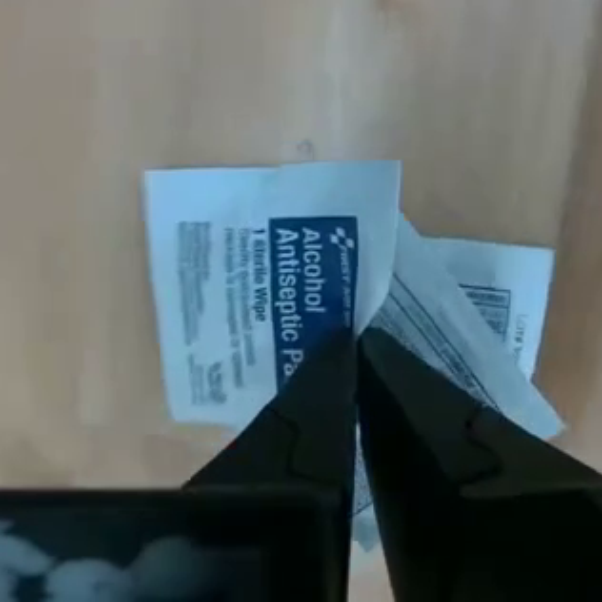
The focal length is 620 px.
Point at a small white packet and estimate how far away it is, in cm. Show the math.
Position in the image: (271, 239)
Opposite edges: (155, 301), (387, 289)
Size in the image = sqrt((387 - 155)^2 + (301 - 289)^2) = 232 px
Real size ≈ 4.4 cm
Depth = focal length * real size / size in the image = 620 * 4.4 / 232 = 11.8 cm
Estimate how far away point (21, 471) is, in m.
0.129
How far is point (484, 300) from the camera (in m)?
0.108
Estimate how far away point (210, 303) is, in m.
0.115
